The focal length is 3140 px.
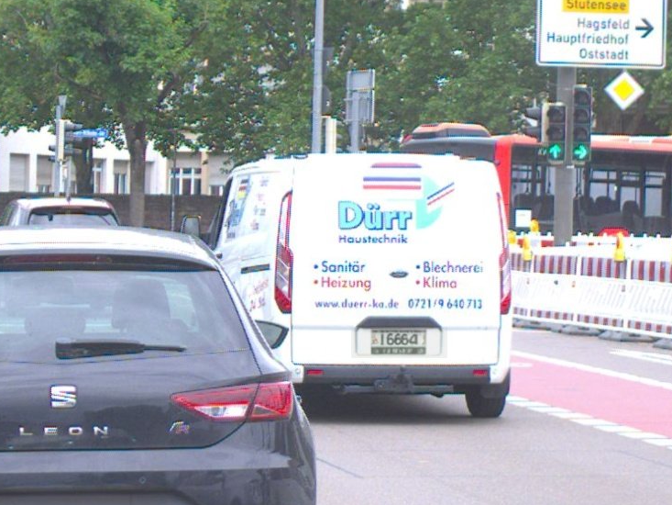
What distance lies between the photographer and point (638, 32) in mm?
46217

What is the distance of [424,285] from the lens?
74.1ft

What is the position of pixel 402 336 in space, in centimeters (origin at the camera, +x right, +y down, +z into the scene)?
(47, 59, 2248)

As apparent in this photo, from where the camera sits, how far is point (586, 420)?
23754mm

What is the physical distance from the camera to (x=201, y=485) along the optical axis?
31.3 ft

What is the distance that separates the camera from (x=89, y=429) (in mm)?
9507

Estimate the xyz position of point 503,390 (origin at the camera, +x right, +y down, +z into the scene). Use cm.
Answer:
(125, 102, 2351)

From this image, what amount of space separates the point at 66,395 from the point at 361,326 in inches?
513

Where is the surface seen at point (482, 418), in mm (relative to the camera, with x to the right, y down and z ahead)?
(1093, 1230, 23595)

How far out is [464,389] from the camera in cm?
2290

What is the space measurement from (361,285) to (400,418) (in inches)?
56.2

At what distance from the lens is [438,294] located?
22.6m

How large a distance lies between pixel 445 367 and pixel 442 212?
3.63ft

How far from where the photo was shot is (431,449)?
20.7 m

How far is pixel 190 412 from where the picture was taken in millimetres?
9690

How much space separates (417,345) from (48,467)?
43.2 feet

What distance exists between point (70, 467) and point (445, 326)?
13.2 m
